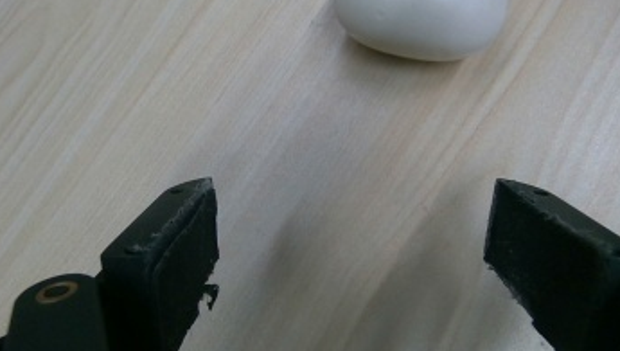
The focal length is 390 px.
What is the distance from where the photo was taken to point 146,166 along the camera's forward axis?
0.462 feet

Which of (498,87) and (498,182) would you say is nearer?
(498,182)

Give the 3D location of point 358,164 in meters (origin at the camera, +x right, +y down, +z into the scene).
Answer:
(0.016, -0.004, 0.129)

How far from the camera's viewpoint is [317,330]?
0.12 metres

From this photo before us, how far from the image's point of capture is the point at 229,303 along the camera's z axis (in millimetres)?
126

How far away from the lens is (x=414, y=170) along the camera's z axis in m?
0.13

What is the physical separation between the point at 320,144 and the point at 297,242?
0.03 metres

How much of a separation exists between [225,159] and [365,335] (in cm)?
7.4

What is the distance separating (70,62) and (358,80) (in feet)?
0.37

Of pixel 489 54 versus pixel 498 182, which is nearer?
pixel 498 182

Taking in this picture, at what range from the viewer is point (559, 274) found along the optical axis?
71 millimetres

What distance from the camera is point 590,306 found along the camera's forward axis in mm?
64

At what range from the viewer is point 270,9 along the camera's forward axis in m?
0.15

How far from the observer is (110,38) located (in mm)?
155

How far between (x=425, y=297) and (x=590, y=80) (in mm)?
89

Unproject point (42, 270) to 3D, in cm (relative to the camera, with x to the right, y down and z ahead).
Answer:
(-9.4, 3.4, 13.8)

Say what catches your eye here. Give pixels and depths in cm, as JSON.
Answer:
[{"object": "soap", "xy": [421, 8], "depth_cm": 10.7}]

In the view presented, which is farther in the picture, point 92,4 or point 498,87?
point 92,4
